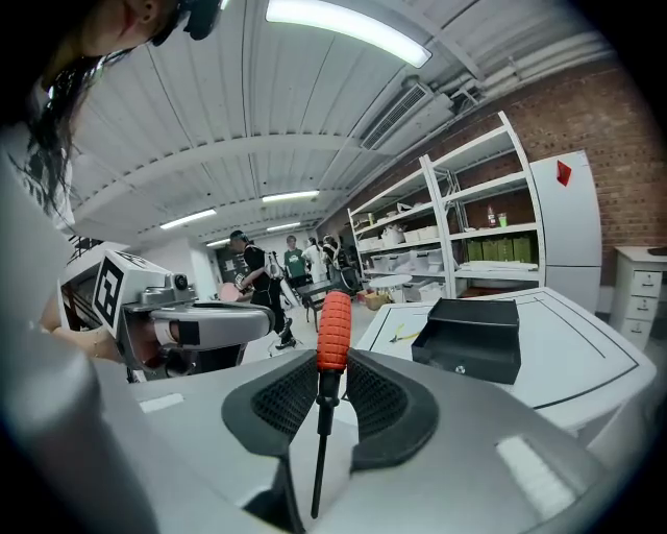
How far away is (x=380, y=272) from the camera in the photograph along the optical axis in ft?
8.845

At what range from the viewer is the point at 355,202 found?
4.010 metres

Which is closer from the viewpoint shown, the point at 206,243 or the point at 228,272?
the point at 206,243

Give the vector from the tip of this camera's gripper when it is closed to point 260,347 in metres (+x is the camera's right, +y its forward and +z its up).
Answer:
(-1.027, 1.894, -1.044)

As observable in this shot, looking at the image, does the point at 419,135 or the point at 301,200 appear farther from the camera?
the point at 301,200

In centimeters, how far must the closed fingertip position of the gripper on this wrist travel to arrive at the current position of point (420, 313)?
60.6

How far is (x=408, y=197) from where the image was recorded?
252.7cm

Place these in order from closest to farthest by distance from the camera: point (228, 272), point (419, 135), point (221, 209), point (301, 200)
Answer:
point (419, 135), point (221, 209), point (301, 200), point (228, 272)

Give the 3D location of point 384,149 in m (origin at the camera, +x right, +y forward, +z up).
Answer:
(0.821, 2.102, 1.940)

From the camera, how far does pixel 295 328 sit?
2.519m

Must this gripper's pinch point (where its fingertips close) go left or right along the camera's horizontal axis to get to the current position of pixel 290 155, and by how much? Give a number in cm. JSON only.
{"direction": "left", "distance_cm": 70.5}

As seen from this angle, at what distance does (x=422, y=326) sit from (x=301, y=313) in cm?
293.7

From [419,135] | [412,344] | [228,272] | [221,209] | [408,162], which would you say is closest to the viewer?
[412,344]

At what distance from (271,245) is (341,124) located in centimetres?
450.6

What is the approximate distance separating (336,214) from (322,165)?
2.312 metres

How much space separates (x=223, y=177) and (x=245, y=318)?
325.2 cm

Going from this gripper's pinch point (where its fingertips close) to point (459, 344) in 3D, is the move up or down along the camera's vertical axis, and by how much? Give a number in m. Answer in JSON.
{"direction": "down", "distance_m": 0.151}

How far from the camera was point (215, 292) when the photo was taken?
4781 mm

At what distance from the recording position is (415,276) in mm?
2208

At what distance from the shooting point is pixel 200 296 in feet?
12.234

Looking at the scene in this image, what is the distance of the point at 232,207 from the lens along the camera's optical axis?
131.62 inches

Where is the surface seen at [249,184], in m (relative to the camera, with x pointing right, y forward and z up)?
(-1.669, 2.724, 1.740)

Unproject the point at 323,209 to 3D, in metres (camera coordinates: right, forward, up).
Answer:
(-0.334, 5.507, 2.238)

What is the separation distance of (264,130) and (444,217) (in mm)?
2475

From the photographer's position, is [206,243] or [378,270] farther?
[206,243]

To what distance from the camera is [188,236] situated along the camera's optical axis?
3.773m

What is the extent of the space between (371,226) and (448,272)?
5.073 feet
